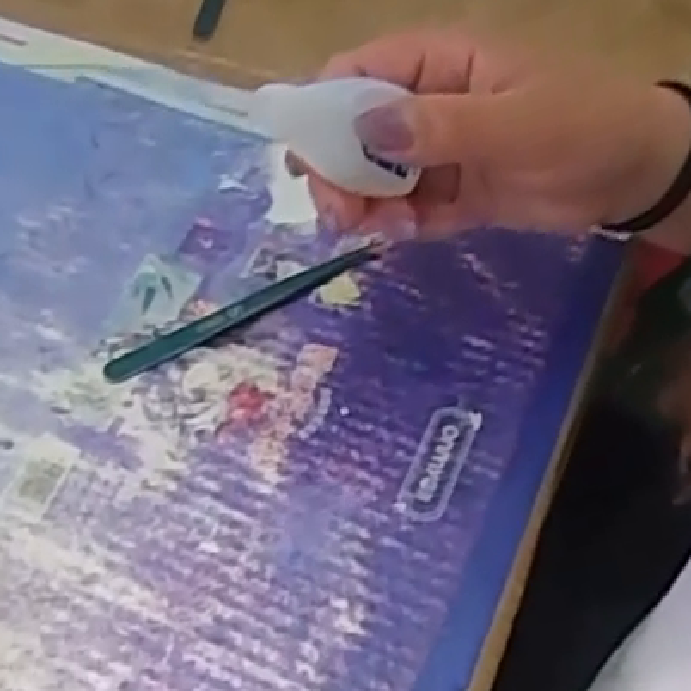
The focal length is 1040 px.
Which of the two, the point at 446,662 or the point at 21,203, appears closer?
the point at 446,662

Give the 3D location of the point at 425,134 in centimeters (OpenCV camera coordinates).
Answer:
(2.3, -6.3, 30.7)

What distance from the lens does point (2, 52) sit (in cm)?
49.7

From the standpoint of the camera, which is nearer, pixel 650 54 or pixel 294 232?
pixel 294 232

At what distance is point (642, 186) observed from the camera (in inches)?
14.10

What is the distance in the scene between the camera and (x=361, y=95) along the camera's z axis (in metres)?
0.311

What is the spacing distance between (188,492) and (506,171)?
0.523ft

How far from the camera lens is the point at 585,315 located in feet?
1.360

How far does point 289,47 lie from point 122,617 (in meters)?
0.285

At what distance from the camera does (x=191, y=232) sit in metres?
0.437

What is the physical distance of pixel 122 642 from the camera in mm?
348

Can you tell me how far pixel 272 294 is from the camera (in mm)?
419

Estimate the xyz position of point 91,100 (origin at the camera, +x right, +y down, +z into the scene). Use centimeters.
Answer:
(-12.2, -11.8, 48.2)

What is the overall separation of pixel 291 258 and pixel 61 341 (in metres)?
0.101

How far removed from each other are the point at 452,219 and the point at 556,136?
0.047 meters

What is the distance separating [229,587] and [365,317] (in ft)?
0.395

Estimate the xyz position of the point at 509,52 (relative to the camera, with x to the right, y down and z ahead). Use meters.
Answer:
(0.052, -0.095, 0.337)

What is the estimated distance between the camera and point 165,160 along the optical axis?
0.460 meters

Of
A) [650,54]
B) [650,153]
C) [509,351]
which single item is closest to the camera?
[650,153]

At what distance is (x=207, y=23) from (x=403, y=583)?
0.965ft

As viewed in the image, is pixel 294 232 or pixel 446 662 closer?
pixel 446 662

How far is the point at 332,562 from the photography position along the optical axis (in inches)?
14.32

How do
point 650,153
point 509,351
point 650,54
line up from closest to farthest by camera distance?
point 650,153
point 509,351
point 650,54
